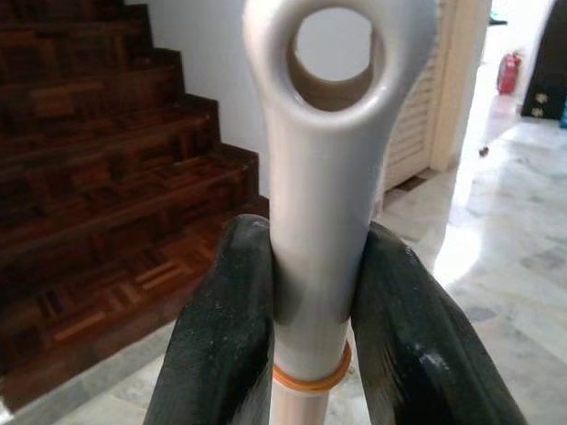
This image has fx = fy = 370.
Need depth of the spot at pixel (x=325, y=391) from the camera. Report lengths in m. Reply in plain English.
The distance from the camera to the spot at pixel (x=325, y=391) is 0.107 m.

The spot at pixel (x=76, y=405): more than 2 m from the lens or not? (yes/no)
no

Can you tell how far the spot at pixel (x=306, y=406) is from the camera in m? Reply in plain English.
The depth of the spot at pixel (x=306, y=406) is 0.111 m.

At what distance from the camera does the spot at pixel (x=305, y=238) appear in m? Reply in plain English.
The depth of the spot at pixel (x=305, y=238) is 0.072 m.

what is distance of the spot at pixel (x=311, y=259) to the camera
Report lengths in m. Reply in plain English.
In camera coordinates, the spot at pixel (x=311, y=259) has a depth of 0.075 m.

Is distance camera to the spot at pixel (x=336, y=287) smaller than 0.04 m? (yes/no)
no

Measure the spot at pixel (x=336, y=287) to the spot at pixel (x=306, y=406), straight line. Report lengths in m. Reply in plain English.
The Euclidean distance from the spot at pixel (x=336, y=287) to the spot at pixel (x=306, y=406) measures 0.052 m.

